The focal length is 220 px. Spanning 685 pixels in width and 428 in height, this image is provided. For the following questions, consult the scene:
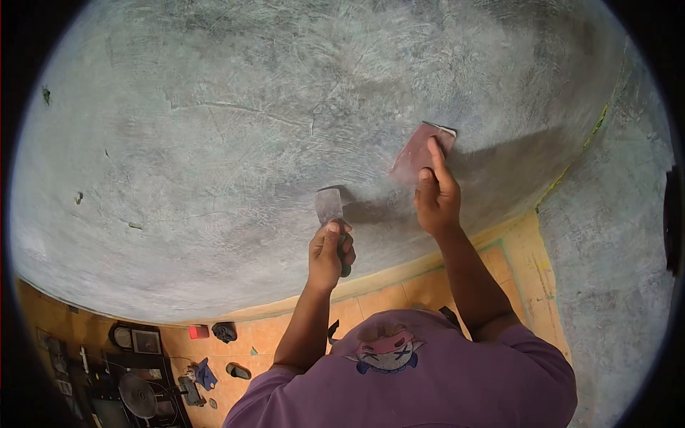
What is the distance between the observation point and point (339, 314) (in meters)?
1.33

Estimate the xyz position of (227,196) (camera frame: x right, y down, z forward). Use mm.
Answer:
(-166, -34, 273)

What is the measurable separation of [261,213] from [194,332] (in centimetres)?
191.8

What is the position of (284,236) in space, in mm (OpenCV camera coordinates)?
(-123, 31, 424)

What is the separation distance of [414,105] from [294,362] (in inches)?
17.45

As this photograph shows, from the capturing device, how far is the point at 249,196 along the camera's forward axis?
286mm

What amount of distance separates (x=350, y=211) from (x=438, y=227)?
0.524ft

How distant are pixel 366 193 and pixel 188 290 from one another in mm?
685

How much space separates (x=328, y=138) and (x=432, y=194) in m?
0.17

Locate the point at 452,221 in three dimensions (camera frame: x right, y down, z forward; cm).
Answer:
(16.0, 0.1, 30.6)

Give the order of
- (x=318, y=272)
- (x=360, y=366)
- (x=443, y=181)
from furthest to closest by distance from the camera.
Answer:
(x=318, y=272) > (x=443, y=181) > (x=360, y=366)

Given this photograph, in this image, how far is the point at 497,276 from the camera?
120.1cm

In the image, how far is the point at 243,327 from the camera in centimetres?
146.2

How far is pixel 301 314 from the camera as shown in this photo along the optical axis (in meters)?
0.36

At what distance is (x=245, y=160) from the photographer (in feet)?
0.75

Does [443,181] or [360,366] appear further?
[443,181]

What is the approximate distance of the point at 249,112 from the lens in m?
0.17

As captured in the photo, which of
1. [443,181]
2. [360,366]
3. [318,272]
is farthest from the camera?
[318,272]

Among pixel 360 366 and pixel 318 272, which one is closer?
pixel 360 366

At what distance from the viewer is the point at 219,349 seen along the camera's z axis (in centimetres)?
144.4

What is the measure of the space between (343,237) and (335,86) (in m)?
0.24

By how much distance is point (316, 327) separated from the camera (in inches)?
14.09
